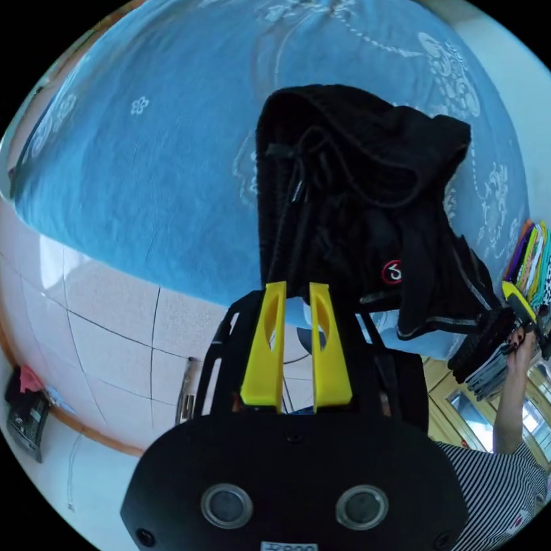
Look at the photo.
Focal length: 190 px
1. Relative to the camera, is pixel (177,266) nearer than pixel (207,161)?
No
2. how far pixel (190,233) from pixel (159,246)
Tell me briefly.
Best guess: 6.6 cm.
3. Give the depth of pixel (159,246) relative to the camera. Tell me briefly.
Somewhere near 31.6 cm.
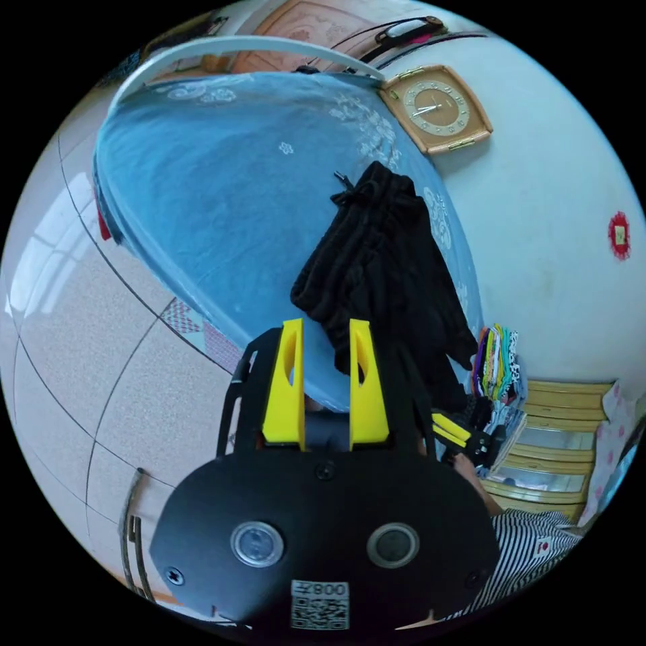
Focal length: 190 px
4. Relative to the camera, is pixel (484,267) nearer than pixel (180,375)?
No
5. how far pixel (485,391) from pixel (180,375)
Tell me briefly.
Best guess: 239.7 cm.
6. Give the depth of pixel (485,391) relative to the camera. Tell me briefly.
Somewhere near 133.2 cm.
